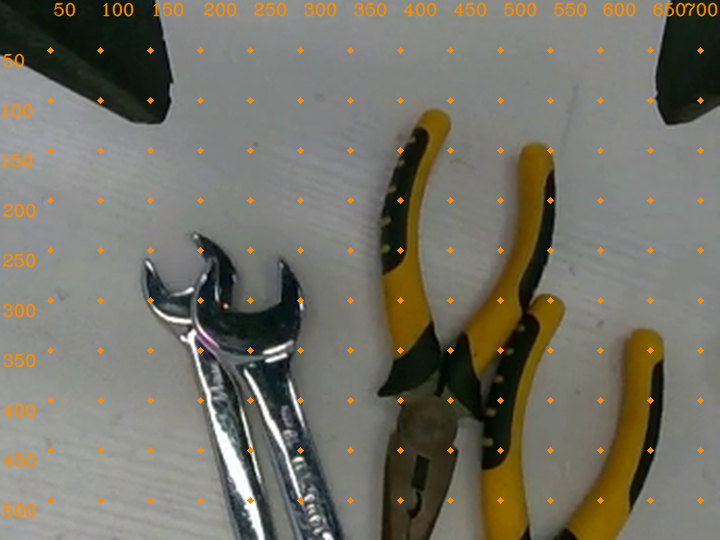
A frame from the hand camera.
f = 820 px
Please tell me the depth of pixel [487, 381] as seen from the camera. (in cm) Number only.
26.3
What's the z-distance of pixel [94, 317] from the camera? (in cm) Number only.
25.8
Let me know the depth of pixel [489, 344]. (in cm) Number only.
25.7
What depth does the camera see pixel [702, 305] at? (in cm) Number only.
28.1
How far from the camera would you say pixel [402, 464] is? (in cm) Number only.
24.9
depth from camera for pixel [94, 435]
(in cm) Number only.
25.1
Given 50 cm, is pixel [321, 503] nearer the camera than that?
yes
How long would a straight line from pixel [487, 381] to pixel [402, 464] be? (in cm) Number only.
3.9
